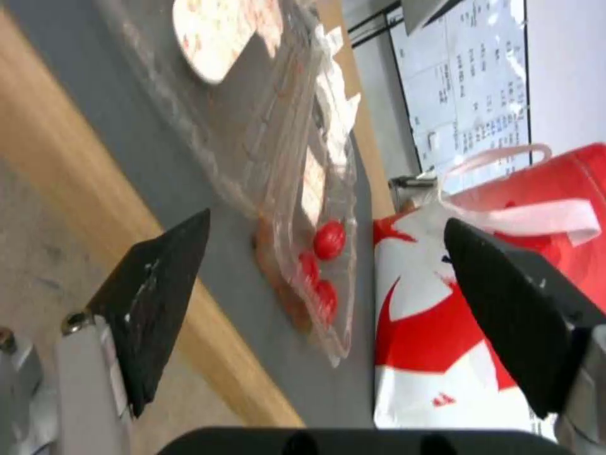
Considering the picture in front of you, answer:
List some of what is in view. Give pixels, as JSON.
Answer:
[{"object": "tray", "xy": [296, 157]}]

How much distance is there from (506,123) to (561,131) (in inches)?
15.75

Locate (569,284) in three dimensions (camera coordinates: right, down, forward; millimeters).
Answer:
(72, 11, 82)

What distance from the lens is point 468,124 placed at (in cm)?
275.6

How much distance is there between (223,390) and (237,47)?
0.157m

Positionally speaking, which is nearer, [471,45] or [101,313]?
[101,313]

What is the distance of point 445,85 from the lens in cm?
277.6

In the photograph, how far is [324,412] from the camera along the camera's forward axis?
230 millimetres

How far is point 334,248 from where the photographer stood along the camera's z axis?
0.237 metres

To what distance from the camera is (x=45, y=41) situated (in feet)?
0.319

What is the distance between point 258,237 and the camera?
0.190 m

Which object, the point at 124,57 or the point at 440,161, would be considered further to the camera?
the point at 440,161

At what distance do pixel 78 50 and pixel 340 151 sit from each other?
0.267m

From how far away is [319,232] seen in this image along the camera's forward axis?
24.1cm

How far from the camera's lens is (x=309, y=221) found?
25.0cm

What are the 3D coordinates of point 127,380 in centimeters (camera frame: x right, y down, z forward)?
(-4.3, 2.8, 7.4)

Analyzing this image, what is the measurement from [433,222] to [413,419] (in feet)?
0.663
